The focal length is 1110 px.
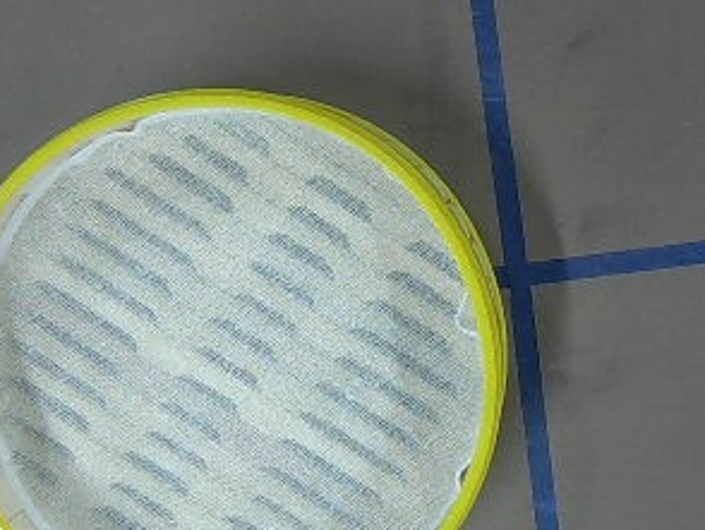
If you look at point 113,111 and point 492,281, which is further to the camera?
point 492,281

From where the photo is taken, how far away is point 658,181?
46.6cm

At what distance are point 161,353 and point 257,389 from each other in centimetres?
4.2

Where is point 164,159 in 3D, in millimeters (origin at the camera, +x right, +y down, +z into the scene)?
(-74, -42, 455)

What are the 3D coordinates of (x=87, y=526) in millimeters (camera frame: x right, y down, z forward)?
(-106, 106, 465)

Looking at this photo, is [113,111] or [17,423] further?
[17,423]

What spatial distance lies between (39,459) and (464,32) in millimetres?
248

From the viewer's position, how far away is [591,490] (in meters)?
0.481

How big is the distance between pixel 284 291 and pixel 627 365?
152 mm

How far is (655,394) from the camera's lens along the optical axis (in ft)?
1.555

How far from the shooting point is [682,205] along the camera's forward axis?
0.466 metres

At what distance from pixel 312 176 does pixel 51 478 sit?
162 millimetres

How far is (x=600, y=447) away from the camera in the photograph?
0.479 metres

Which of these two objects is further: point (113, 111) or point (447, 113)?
point (447, 113)

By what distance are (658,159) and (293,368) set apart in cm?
17.8

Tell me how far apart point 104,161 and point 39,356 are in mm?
83

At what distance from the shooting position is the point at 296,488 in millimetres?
465

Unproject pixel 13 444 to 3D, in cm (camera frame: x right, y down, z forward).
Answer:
(-13.5, 7.2, 46.3)

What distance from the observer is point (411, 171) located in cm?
42.9

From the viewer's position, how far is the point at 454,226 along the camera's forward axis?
42.3cm

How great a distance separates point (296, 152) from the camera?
0.455 metres
